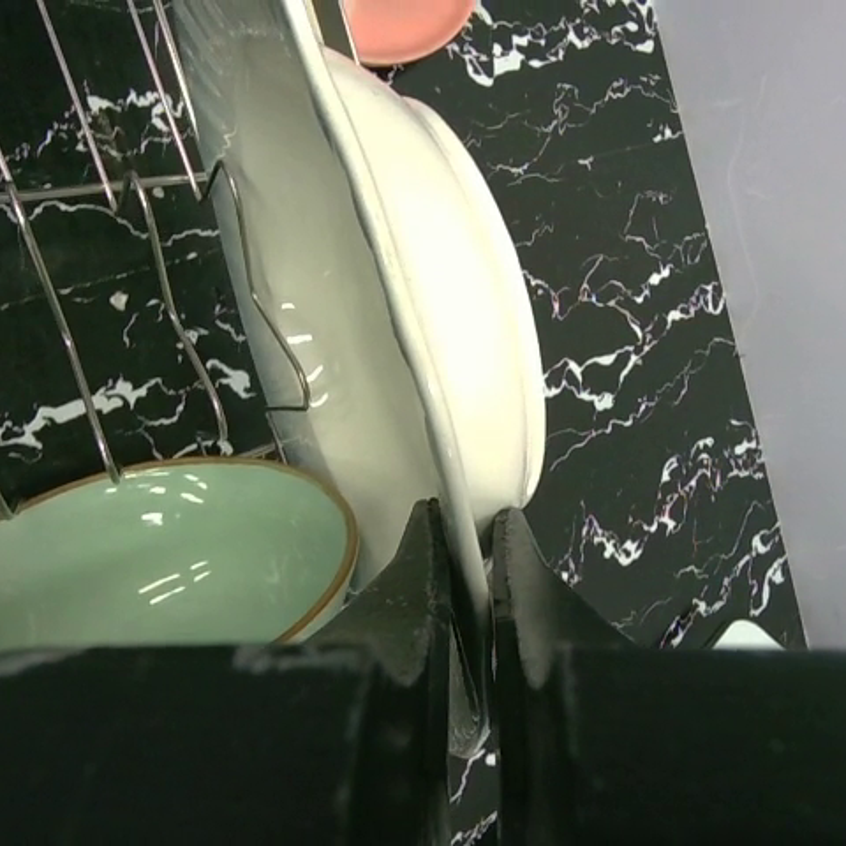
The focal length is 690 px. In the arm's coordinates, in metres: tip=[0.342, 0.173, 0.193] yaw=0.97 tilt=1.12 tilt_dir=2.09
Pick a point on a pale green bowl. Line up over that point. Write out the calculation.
Pale green bowl: pixel (140, 563)
Going straight down, the gripper lands at: (215, 508)
Offset right in the image: about -0.020 m
Offset up in the image: about -0.021 m
Image right, in the arm's axes = (cos(yaw), sin(yaw)) = (cos(0.97), sin(0.97)) = (0.565, 0.825)
Image up, in the arm's axes = (-sin(yaw), cos(yaw)) = (-0.825, 0.565)
Move = offset right * image right + offset up * image up = -0.020 * (0.565, 0.825) + (-0.021) * (-0.825, 0.565) = (0.006, -0.028) m
Target = tip + move = (0.342, 0.173) + (0.006, -0.028) = (0.348, 0.145) m
Distance to move = sqrt(0.006^2 + (-0.028)^2) = 0.029 m
Lined up before the move (within 0.02 m)? 0.029 >= 0.02, so no
